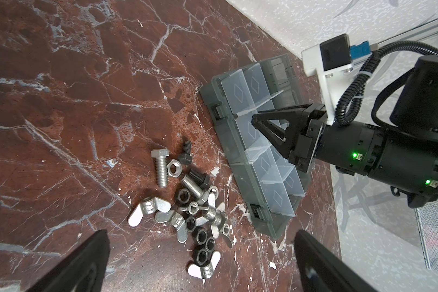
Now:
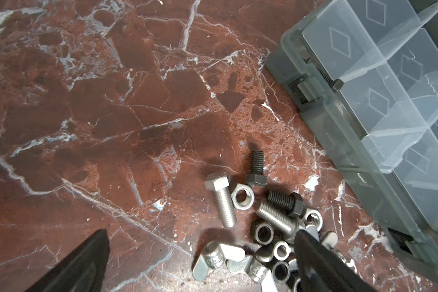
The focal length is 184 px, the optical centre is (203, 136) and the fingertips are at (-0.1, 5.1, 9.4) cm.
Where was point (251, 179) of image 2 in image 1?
[182, 156]
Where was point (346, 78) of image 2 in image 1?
[239, 114]
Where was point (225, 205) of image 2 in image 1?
[162, 170]
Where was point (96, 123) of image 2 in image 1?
[71, 85]
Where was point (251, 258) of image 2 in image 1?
[173, 211]
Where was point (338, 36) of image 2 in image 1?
[238, 89]
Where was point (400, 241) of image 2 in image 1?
[255, 212]
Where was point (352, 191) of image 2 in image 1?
[235, 181]
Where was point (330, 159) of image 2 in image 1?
[226, 159]
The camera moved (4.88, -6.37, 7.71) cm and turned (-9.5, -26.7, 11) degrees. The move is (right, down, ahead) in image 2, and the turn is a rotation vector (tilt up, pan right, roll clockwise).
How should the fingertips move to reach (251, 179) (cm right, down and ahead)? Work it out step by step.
Match in image 1: (182, 156)
Lens distortion: small
Without the rotation = (182, 156) rotated by (9.5, 26.7, -11) degrees = (272, 120)
Shift in y = 120 - 179 = -59 px
Pixels from centre = 120 - 136 = -16 px
Depth = (focal length * move down - pixels from centre * move ahead) / shift = (184 * (-6.37) - (-16) * 7.71) / (-59) = (-1172.08 - (-123.36)) / (-59) = -1048.72 / (-59) = 17.8 cm
Right of the camera ~ 4.6 cm
Down from the camera ~ 3.8 cm
Offset = (right, down, depth) - fingertips = (4.6, 3.8, 17.8) - (-0.1, 5.1, 9.4) = (4.7, -1.3, 8.4) cm
Between the fingers? no
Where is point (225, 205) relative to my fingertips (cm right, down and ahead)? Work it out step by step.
Match in image 1: (162, 170)
Lens distortion: small
Without the rotation = (162, 170) rotated by (9.5, 26.7, -11) degrees = (253, 138)
Shift in y = 138 - 205 = -67 px
Pixels from centre = 138 - 136 = 2 px
Depth = (focal length * move down - pixels from centre * move ahead) / shift = (184 * (-6.37) - 2 * 7.71) / (-67) = (-1172.08 - 15.42) / (-67) = -1187.5 / (-67) = 17.7 cm
Right of the camera ~ 2.1 cm
Down from the camera ~ 6.3 cm
Offset = (right, down, depth) - fingertips = (2.1, 6.3, 17.7) - (-0.1, 5.1, 9.4) = (2.2, 1.2, 8.3) cm
Between the fingers? no
